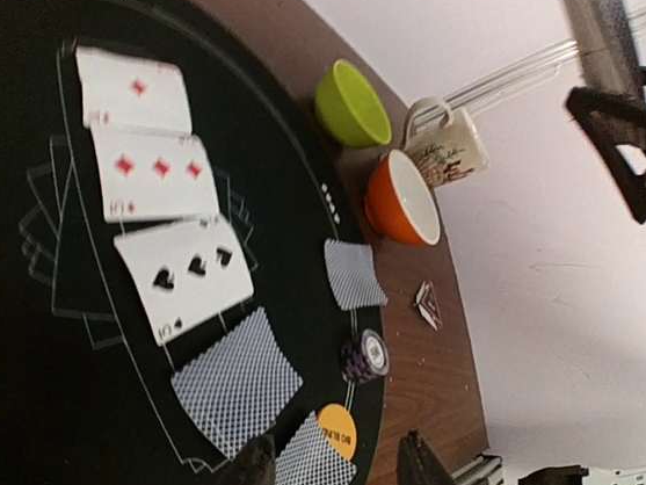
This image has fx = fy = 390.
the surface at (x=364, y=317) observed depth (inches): 14.1
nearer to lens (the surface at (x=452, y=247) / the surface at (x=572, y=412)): surface at (x=572, y=412)
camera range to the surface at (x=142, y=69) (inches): 9.3
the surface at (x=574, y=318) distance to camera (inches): 21.7
